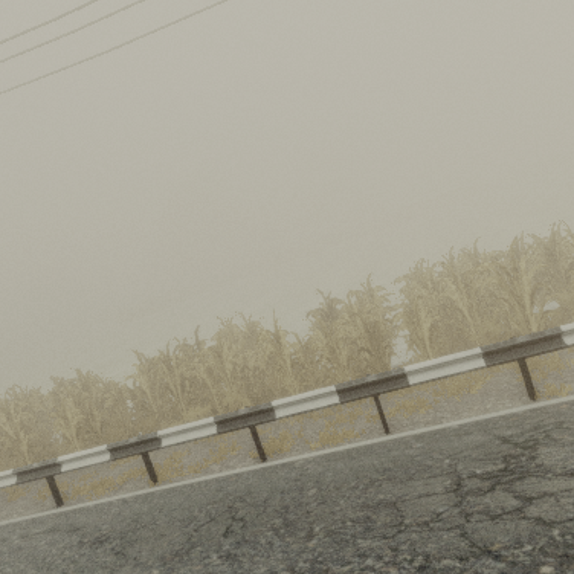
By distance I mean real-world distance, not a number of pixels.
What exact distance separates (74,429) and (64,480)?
3.49 ft

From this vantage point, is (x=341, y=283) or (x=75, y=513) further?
(x=341, y=283)

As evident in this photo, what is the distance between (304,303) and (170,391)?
17381mm

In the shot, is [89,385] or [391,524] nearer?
[391,524]

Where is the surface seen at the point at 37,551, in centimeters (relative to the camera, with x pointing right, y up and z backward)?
(-366, -389, -654)

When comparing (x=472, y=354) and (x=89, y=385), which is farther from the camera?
(x=89, y=385)

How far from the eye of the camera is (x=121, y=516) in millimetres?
6973

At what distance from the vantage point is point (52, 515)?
781 cm

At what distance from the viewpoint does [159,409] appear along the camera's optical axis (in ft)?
38.3

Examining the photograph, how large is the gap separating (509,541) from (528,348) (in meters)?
3.32

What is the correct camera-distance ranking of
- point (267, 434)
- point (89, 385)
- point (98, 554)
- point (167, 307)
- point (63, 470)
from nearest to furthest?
point (98, 554) → point (63, 470) → point (267, 434) → point (89, 385) → point (167, 307)

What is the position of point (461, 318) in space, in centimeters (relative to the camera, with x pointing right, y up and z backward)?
(361, -71, -1120)

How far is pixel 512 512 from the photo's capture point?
15.9 feet

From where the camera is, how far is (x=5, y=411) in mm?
10915

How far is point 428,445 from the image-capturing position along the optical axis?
6.68 m

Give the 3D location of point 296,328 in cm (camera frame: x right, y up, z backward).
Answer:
(25, -177, -2017)

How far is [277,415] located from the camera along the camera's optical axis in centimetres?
758

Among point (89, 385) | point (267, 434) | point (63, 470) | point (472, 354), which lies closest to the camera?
point (472, 354)

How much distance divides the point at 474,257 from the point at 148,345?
26.0 meters

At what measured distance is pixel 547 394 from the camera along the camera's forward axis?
7.47 meters
